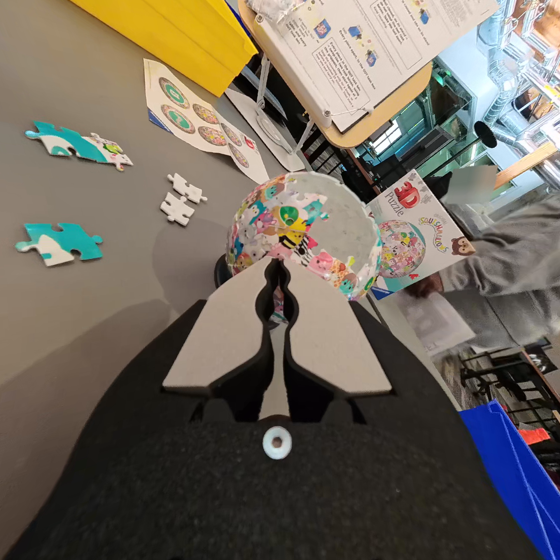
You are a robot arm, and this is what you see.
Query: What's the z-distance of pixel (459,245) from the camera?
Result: 16.7 inches
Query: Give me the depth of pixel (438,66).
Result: 169.2 inches
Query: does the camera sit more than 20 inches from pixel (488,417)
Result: nope
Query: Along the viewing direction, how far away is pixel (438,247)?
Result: 17.4 inches
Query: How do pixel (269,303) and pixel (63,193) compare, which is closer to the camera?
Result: pixel (269,303)
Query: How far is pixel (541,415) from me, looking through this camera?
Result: 148.8 inches
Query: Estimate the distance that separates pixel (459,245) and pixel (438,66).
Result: 237.8 inches
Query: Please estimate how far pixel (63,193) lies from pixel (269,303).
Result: 6.5 inches
